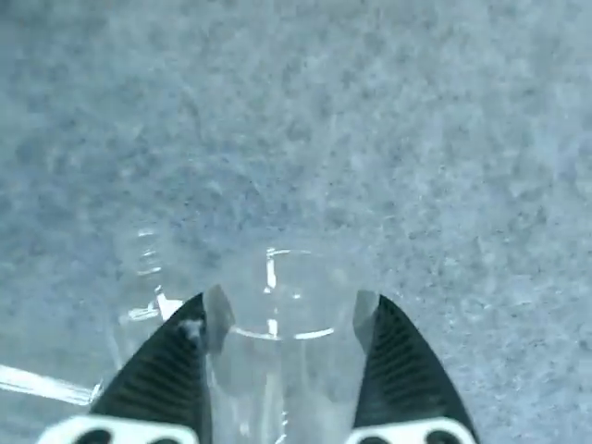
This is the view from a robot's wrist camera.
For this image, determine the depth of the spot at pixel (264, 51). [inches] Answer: 5.7 inches
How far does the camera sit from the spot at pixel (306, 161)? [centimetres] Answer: 15.5 centimetres
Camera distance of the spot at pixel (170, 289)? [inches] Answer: 6.5 inches
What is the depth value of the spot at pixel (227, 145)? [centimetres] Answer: 15.3 centimetres
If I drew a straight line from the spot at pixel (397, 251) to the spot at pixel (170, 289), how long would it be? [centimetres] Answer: 9.1 centimetres
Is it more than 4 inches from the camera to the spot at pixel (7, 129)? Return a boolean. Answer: true
